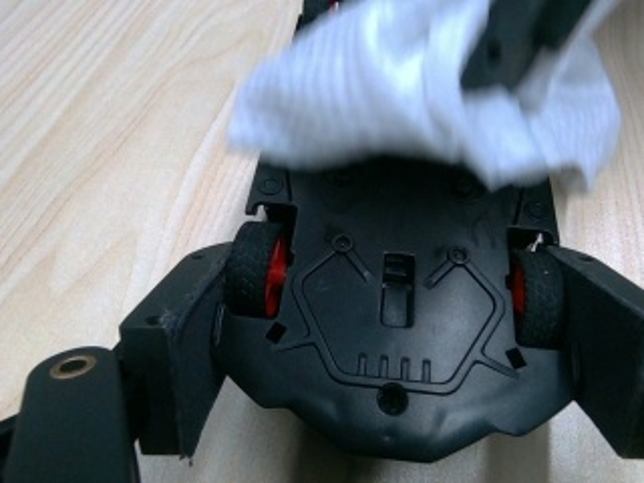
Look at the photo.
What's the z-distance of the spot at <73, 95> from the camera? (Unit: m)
~0.175 m.
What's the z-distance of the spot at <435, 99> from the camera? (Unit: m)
~0.074 m.
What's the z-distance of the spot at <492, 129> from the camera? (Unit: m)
~0.073 m.
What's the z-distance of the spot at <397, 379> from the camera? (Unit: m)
~0.069 m.
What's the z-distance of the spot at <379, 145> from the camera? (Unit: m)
~0.081 m.
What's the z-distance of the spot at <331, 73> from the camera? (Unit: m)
~0.081 m.
